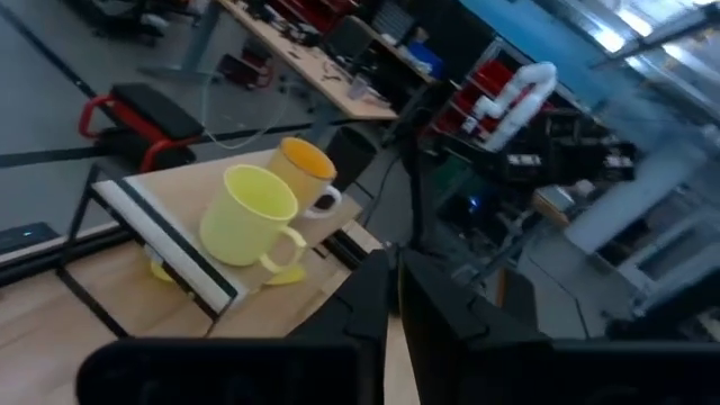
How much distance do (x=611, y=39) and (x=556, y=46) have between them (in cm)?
51.6

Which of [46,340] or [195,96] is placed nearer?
[46,340]

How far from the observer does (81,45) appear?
92.74 inches

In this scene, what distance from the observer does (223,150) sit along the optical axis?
2433 millimetres

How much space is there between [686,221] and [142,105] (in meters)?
5.581

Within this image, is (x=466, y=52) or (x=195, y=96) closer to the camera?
(x=195, y=96)

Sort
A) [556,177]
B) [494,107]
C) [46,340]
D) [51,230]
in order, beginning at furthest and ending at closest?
[494,107], [51,230], [556,177], [46,340]

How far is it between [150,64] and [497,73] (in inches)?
132.87

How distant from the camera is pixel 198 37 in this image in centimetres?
283.0

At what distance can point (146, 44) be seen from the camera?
9.490 ft

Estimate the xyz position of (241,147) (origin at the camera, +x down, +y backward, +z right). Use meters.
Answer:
(-0.414, -2.580, -0.860)

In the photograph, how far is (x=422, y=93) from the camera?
4306mm

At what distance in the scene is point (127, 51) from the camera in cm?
263.9

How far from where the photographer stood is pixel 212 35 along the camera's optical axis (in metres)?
2.886

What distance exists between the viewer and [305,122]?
11.912ft

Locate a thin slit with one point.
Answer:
(393,286)

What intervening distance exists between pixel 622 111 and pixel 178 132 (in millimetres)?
4542

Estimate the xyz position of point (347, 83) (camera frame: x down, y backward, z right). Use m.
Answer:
(-0.825, -2.452, -0.105)
